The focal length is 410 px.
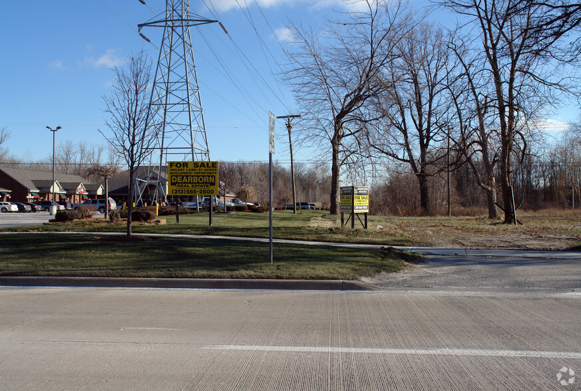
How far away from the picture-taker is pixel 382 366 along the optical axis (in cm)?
438

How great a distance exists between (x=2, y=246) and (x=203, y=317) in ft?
32.7

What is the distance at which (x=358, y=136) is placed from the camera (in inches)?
926

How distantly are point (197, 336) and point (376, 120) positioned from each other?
752 inches

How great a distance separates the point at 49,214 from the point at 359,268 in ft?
141

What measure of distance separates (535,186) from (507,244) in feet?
215

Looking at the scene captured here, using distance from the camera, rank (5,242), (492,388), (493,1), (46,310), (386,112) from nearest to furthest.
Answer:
1. (492,388)
2. (46,310)
3. (5,242)
4. (493,1)
5. (386,112)

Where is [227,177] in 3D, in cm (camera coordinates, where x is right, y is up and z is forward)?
(-1166, 341, 7725)

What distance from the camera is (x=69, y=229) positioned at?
1848cm

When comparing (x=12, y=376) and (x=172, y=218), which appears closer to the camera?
(x=12, y=376)

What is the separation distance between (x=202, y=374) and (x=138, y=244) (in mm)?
9310

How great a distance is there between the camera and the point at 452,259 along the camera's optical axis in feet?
37.8

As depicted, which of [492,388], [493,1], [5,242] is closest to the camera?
[492,388]

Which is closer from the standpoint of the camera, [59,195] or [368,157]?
[368,157]

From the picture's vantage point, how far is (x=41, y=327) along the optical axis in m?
5.95

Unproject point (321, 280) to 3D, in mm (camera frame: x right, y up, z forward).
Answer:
(641, -1777, 8680)

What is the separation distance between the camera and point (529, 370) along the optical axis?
4238mm

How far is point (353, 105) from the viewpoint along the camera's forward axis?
893 inches

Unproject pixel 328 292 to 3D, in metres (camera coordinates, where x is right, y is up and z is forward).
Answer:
(0.75, -1.91, 8.18)

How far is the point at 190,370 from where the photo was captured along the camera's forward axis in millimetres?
4355

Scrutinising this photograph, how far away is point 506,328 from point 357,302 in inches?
94.6

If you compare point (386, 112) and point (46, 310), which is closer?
point (46, 310)

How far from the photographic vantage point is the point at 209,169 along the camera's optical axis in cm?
2238
